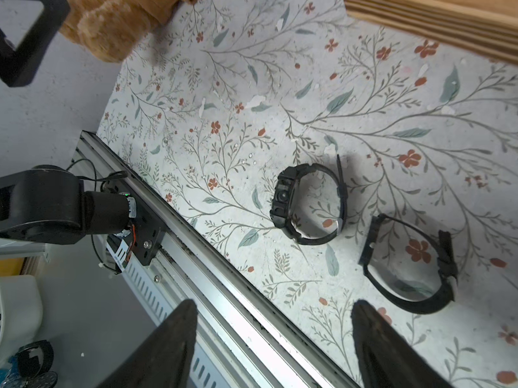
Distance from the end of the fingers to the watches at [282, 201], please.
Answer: The watches at [282, 201] are 10.2 centimetres away.
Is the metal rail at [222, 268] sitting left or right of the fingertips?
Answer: left
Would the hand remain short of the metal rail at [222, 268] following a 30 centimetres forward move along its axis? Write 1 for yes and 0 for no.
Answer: 0
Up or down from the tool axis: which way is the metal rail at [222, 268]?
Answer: You'd move down.
